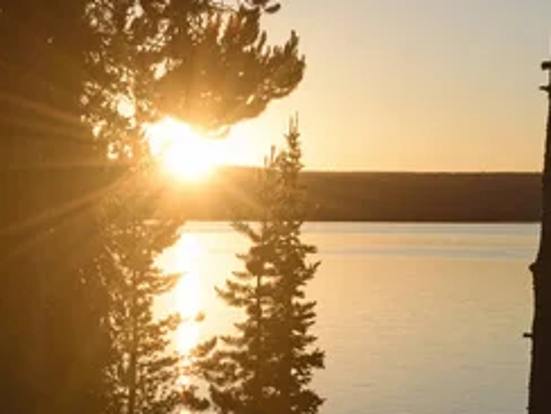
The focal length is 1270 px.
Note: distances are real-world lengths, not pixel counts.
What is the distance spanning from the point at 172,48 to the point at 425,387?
68.0 meters

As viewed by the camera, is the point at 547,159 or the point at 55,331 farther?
the point at 55,331

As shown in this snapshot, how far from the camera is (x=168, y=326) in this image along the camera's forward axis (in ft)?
111

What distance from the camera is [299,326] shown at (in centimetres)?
2951

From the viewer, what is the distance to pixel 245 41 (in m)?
12.2

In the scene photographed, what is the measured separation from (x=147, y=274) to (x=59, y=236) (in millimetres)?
18731

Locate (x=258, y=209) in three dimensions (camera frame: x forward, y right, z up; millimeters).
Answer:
(32338, -437, -59)

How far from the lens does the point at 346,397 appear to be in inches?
2905

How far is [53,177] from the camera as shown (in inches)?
459

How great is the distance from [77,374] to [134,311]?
14.7 m

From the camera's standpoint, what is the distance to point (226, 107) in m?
13.2

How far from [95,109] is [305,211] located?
18.6 metres

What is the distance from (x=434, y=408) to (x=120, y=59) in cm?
6076

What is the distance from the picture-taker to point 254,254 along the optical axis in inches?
1242

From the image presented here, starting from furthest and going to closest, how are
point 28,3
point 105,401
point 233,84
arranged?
point 105,401, point 233,84, point 28,3

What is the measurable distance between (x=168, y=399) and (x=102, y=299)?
514 inches

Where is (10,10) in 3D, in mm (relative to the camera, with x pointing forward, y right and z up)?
(10423, -2186, 1622)

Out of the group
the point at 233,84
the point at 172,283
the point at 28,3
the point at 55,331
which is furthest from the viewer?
the point at 172,283

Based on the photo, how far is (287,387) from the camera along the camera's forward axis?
2878 cm

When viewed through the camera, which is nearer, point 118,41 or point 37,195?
point 37,195

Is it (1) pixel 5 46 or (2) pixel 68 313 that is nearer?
(1) pixel 5 46

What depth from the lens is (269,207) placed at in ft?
103

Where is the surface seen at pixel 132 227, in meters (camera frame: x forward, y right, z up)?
(27.71, -3.14, -0.44)
